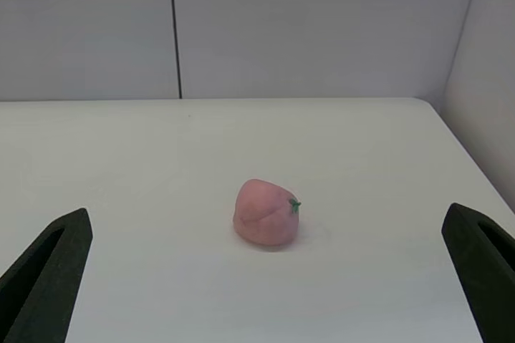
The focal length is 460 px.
How wide must the gripper open to fit around the peach at x=266, y=213? Answer: 2.1 inches
depth of the peach at x=266, y=213 Answer: 14.8 inches
